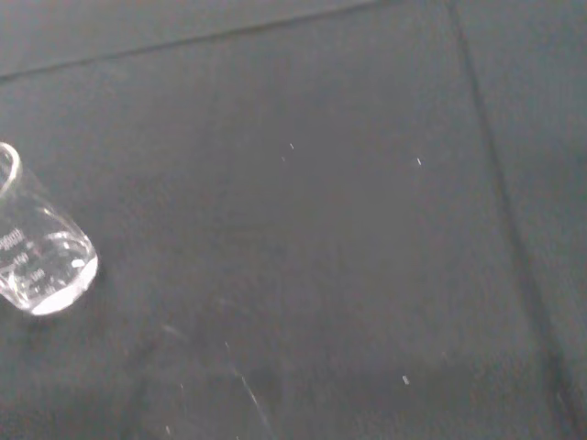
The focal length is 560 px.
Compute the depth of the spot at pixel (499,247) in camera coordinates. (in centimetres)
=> about 33.5 centimetres
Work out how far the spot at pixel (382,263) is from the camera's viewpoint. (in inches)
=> about 13.6 inches
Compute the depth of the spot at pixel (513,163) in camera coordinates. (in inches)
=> about 14.7 inches
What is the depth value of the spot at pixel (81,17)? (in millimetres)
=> about 662 millimetres
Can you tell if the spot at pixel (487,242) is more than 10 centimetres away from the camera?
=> yes
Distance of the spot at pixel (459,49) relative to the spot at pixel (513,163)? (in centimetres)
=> about 13.8 centimetres
